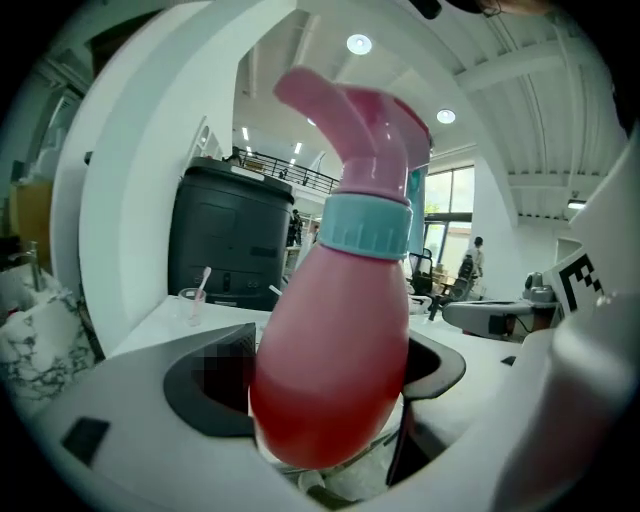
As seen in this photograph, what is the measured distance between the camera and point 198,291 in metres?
0.40

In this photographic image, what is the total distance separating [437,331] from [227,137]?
148.36 inches

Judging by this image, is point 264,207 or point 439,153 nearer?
point 264,207

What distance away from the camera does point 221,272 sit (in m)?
0.58

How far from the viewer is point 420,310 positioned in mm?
1029

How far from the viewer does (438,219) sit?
4428 mm

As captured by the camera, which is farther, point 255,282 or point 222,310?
point 255,282

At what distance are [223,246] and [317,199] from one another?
5.80 m

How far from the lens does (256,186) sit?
566 millimetres

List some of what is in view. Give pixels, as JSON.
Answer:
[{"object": "bottle", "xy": [340, 329]}]

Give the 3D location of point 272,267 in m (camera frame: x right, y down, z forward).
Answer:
(-0.232, 0.065, 0.714)

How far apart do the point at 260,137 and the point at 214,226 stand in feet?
20.92

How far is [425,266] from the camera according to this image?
7.018 feet

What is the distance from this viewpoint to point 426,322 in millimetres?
819

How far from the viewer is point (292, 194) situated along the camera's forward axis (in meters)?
0.68

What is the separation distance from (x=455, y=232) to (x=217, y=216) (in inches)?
233.00

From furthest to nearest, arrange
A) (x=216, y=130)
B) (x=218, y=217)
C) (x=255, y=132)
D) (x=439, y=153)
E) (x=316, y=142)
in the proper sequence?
1. (x=316, y=142)
2. (x=255, y=132)
3. (x=439, y=153)
4. (x=216, y=130)
5. (x=218, y=217)

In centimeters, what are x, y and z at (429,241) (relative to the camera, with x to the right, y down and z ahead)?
(396.6, -46.5, 478.5)
